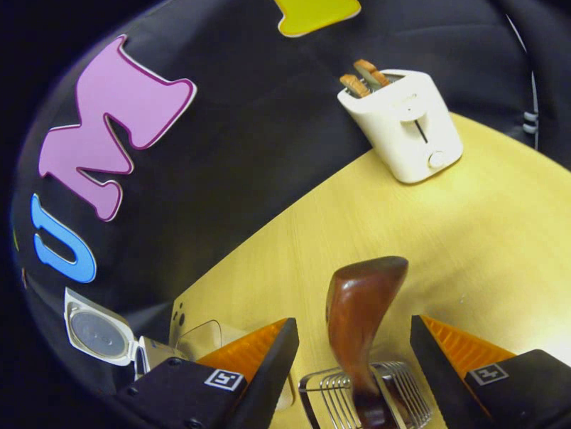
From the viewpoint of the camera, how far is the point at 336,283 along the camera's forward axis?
7.7 centimetres

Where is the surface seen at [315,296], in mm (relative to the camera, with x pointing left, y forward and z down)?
(-40, 313, 136)

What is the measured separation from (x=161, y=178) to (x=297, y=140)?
27.3 cm

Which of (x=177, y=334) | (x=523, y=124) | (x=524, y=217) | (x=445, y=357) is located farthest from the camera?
(x=177, y=334)

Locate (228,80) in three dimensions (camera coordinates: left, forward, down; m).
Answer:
(0.108, 0.299, -0.238)

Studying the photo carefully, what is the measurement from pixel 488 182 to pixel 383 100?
18.2 centimetres

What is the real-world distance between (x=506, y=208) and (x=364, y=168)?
28.4 centimetres

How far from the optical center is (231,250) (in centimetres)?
60.1

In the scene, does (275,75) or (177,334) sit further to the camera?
(177,334)

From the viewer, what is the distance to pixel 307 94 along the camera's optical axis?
1.140ft

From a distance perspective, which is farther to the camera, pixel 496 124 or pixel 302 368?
pixel 496 124

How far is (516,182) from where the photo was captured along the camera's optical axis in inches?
6.70

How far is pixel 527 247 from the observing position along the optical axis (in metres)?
0.13

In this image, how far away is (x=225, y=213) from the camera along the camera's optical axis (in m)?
0.50

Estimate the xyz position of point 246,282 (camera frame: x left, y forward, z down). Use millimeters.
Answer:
(92, 473, 164)

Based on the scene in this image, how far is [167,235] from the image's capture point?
498mm

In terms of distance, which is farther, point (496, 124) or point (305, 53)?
point (496, 124)

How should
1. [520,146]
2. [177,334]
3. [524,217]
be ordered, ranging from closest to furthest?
1. [524,217]
2. [520,146]
3. [177,334]

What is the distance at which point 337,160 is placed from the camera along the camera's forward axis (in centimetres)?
45.9

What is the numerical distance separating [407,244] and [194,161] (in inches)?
14.99

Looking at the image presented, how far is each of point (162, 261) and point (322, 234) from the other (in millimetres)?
462

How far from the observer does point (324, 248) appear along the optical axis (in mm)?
362

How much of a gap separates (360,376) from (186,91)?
41.9 centimetres
